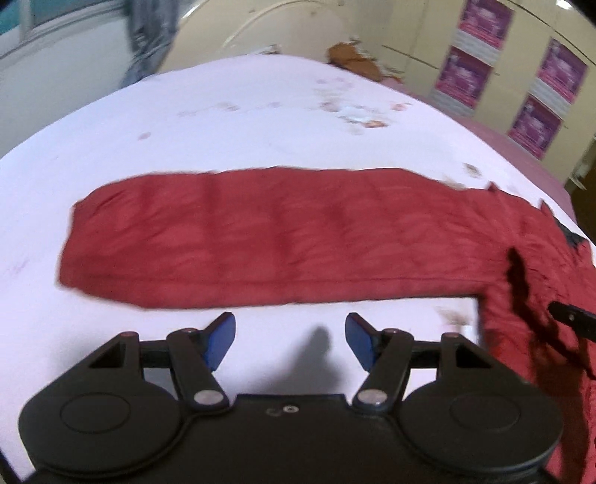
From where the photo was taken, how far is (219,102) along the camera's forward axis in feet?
1.15

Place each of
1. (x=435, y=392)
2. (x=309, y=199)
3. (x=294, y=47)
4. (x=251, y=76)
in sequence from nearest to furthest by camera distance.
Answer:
(x=435, y=392) → (x=309, y=199) → (x=251, y=76) → (x=294, y=47)

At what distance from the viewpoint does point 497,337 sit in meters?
0.18

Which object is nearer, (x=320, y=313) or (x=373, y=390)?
(x=373, y=390)

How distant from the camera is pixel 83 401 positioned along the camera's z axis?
0.05 meters

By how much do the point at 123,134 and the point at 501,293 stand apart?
1.481 feet

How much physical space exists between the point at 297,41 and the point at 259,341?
1.42 m

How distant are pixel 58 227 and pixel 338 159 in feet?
0.98

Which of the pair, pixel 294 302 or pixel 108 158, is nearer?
pixel 294 302

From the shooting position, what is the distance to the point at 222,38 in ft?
2.52

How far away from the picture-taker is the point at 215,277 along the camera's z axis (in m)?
0.18

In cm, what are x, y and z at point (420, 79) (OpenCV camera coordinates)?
(108.1, -146.7, 182.5)

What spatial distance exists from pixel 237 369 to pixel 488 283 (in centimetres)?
22.2

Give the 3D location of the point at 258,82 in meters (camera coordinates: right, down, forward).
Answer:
(-0.060, -0.302, 0.424)

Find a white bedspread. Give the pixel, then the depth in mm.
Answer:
(223, 123), 312 mm

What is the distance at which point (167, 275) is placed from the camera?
169 mm

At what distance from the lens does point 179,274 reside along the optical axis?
6.75 inches

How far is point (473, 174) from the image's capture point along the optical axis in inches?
14.77
